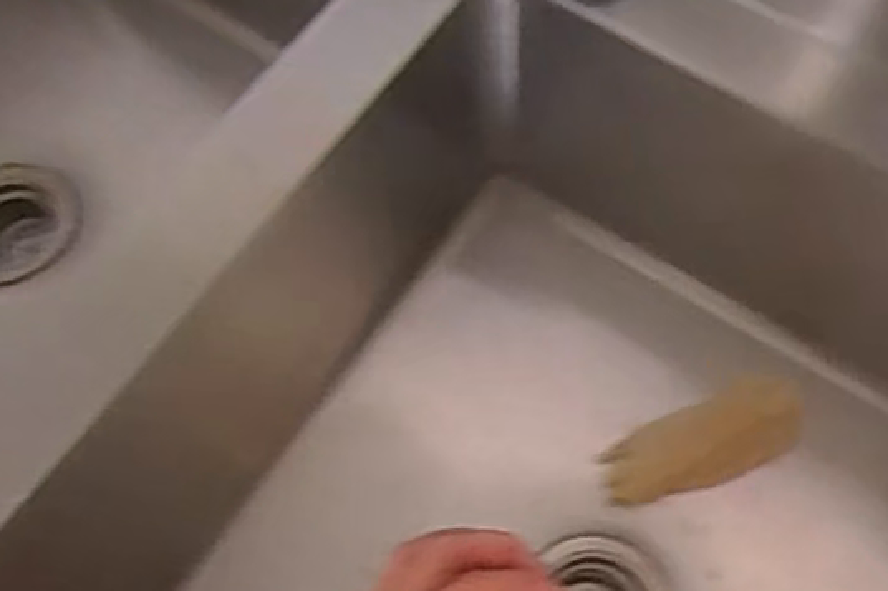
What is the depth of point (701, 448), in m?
0.692
